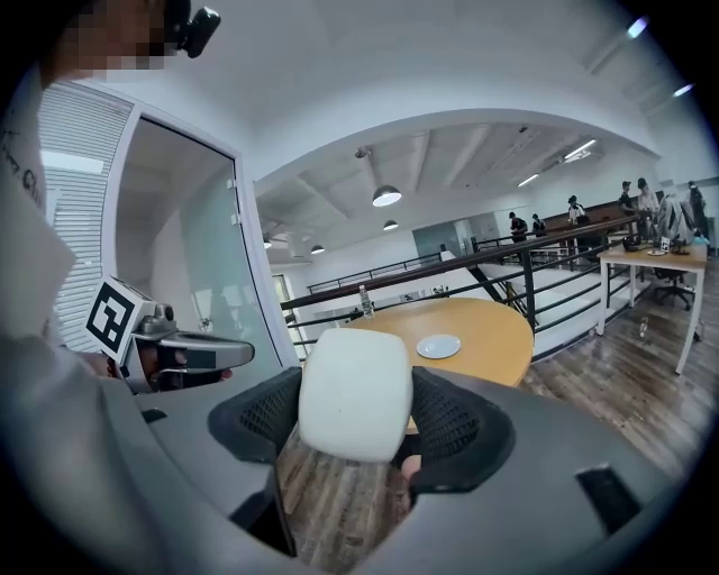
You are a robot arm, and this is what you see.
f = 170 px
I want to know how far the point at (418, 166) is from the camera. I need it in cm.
404.0 cm
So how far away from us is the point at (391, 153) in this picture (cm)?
341.2 cm
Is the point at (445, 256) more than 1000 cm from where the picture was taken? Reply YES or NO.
NO
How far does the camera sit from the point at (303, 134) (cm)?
112.3 cm
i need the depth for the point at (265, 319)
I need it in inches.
47.1 in
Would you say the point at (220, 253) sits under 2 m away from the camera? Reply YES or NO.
YES
